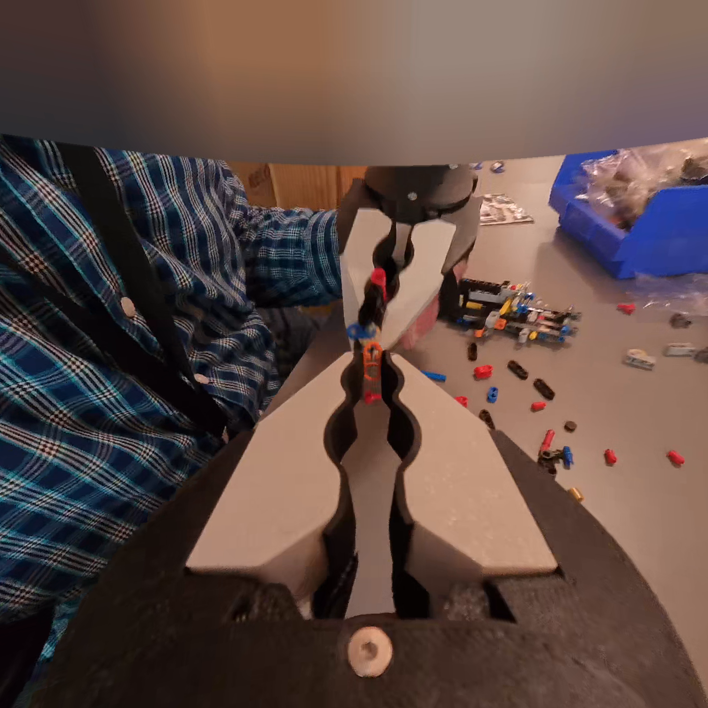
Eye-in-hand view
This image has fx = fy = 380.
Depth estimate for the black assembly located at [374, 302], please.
0.190 metres.
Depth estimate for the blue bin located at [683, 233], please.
0.395 metres.
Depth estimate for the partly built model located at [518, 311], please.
0.370 metres.
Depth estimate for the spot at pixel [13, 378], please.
0.156 metres.
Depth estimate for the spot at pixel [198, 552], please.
0.064 metres.
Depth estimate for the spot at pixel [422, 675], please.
0.043 metres.
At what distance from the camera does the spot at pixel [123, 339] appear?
It's about 0.197 metres away.
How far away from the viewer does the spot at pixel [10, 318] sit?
Roughly 0.165 metres.
